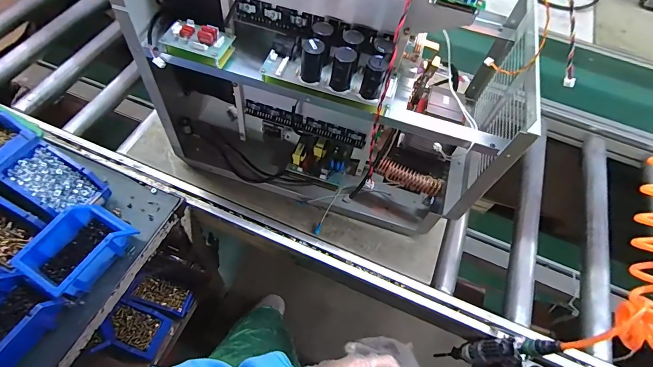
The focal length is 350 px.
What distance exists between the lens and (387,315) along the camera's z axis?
122.2cm

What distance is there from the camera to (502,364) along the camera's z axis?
598mm

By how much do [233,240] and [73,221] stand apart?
64.1 cm

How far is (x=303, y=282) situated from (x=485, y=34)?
3.020 feet

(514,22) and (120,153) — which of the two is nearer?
(514,22)

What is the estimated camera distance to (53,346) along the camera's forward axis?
512 millimetres

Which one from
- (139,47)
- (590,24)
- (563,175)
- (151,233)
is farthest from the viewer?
(563,175)

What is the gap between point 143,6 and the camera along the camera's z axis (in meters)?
0.51

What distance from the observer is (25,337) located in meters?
0.48

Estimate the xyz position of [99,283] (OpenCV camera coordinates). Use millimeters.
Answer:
(-395, 174, 579)

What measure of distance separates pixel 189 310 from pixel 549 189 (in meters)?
1.40

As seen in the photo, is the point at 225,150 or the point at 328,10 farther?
the point at 225,150

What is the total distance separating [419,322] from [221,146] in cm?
87.3

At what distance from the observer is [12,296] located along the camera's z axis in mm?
515

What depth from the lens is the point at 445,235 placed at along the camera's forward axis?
74.9 cm

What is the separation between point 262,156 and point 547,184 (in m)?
1.23

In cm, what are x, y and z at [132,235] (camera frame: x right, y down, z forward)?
(-34.6, 9.2, 60.0)

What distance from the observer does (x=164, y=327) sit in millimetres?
867

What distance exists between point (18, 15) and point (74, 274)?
3.084 ft

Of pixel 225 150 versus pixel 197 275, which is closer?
pixel 225 150

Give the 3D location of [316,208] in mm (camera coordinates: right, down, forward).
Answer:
(-24, 54, 725)

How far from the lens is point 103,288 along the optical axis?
572 millimetres

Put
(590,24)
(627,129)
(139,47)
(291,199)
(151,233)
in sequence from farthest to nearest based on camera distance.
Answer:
(590,24) → (627,129) → (291,199) → (151,233) → (139,47)
